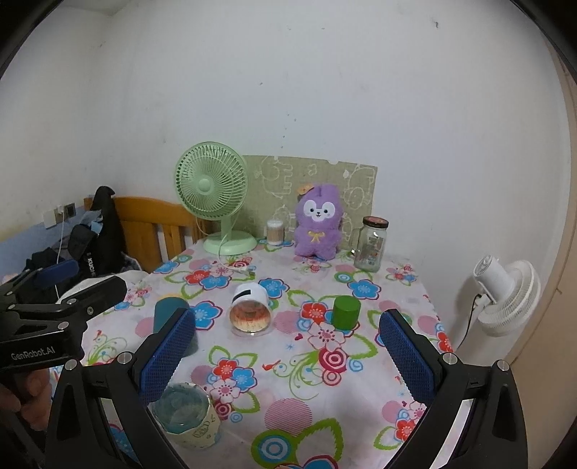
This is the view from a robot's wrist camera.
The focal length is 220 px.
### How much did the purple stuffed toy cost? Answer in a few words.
Can't tell from the photo.

### Answer this for the image: point [137, 257] closer to the camera than point [244, 151]? Write 1 for yes and 0 for no.
0

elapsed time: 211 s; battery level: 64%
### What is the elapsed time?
The elapsed time is 211 s.

### i need the depth for point [106, 200]
That's 0.770 m.

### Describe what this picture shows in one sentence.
A black gripper with blue pads reaches over a table with a flowery cover, which holds a green fan, a purple stuffed toy, a glass jar and several small containers, with a white fan on the right against a pale wall.

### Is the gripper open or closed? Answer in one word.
Open

### Between the floral tabletop @ [325, 390] and the spot @ [250, 309], how much farther out is the latter?
About 0.153 m further away.

### What's the distance from my viewpoint to point [270, 105]?
0.615 m from the camera.

